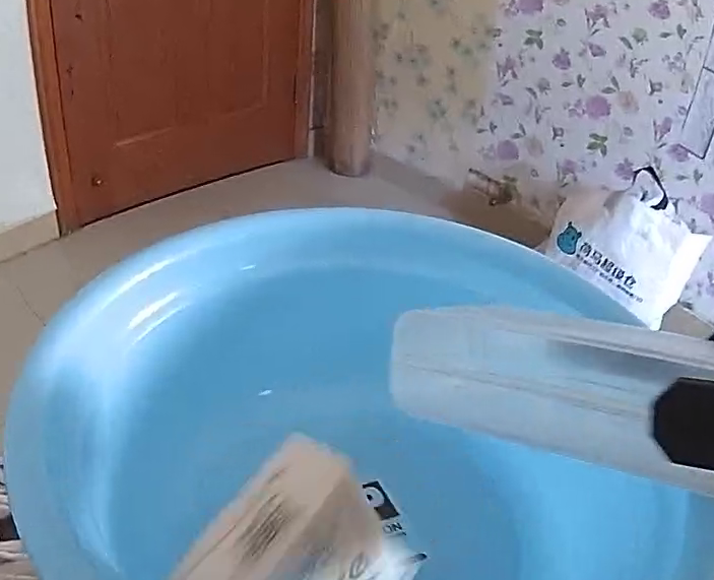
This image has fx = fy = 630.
### Give the depth of the point at x=606, y=64 relative to the camera. Tell me briefly.
Roughly 1.37m.

### Is it more than 0.64m from the camera to the point at x=602, y=150? Write 1 for yes and 0 for no.
1

### How far do you reckon the point at x=545, y=53 is from the point at x=602, y=150? Tell me briefly.
Roughly 0.28m in a straight line.

